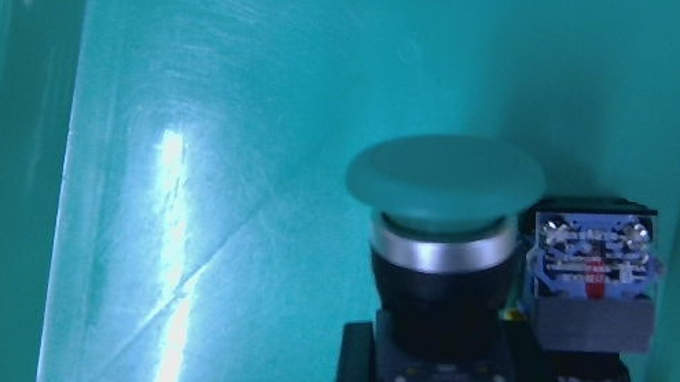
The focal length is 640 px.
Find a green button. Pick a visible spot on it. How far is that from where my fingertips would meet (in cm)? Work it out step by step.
Where the fingertips would meet: at (435, 360), depth ~ 16.0 cm
Green button: at (436, 184), depth ~ 12.8 cm
Ahead = object depth - fingertip depth = 12.8 - 16.0 = -3.2 cm
Right of the fingertips ~ -0.2 cm
Down from the fingertips ~ -4.7 cm
Straight-line distance = sqrt(ahead**2 + right**2 + down**2) = sqrt((-3.2)**2 + (-0.2)**2 + (-4.7)**2) = 5.7 cm
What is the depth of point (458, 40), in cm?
19.7
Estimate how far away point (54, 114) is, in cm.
19.4
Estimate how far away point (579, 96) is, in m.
0.20
